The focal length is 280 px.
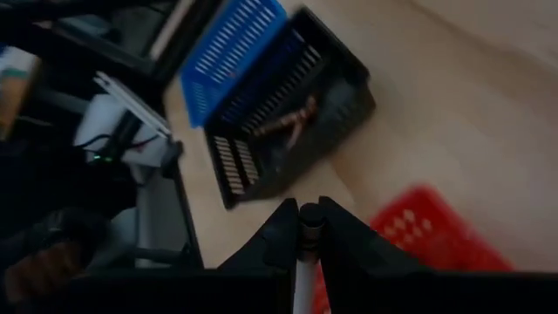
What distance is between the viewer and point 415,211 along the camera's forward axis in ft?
0.48

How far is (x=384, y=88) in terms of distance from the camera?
227 millimetres

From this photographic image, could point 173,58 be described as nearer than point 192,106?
No

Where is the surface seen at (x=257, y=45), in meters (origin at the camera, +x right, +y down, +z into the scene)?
(-0.031, -0.144, 0.363)

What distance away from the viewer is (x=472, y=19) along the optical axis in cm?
19.4

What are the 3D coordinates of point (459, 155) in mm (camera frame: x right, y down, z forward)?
(113, -1, 180)

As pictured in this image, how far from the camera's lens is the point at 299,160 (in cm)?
23.0

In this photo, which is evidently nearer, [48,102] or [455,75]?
[455,75]

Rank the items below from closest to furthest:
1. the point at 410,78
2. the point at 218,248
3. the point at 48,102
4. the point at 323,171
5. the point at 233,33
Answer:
the point at 410,78 < the point at 323,171 < the point at 218,248 < the point at 233,33 < the point at 48,102

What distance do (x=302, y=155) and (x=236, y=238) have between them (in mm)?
130

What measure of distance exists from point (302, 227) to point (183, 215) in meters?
0.33

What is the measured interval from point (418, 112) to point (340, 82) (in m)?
0.08

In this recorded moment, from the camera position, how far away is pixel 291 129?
282 millimetres

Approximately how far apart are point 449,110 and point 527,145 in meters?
0.05

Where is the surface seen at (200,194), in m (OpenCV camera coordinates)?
(-0.105, 0.048, 0.365)

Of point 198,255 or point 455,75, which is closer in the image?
point 455,75

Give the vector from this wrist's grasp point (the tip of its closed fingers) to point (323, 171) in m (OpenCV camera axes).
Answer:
(0.026, -0.007, 0.137)

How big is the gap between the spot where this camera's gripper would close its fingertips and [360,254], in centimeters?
4.4

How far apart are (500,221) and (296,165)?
0.14 m

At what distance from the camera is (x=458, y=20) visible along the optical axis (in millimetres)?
201

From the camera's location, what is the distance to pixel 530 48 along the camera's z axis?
0.17 m

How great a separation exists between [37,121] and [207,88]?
207.4cm

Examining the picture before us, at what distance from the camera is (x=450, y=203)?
0.18 meters

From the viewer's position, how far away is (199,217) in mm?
353

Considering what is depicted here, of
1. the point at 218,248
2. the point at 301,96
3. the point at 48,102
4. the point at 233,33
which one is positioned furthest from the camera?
the point at 48,102

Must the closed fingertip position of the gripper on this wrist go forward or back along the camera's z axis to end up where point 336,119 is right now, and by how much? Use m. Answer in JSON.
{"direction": "forward", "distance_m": 0.093}

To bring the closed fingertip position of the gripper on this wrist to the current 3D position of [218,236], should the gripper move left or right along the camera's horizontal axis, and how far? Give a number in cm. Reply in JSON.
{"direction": "left", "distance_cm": 8.2}
